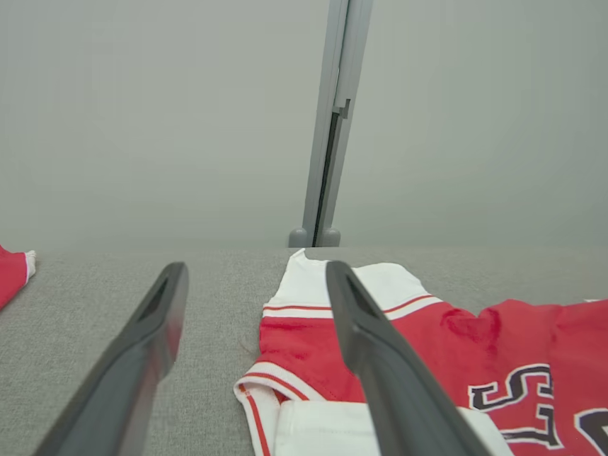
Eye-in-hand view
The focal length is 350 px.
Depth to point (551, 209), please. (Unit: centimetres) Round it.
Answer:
Depth: 86 centimetres.
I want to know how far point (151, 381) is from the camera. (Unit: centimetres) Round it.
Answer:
Looks like 7 centimetres.
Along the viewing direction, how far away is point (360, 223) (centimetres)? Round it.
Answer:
Point (360, 223) sits about 78 centimetres away.
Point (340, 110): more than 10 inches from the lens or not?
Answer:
yes
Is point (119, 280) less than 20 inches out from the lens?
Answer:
yes
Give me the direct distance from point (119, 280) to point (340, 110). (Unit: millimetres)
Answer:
Looks like 502 millimetres.
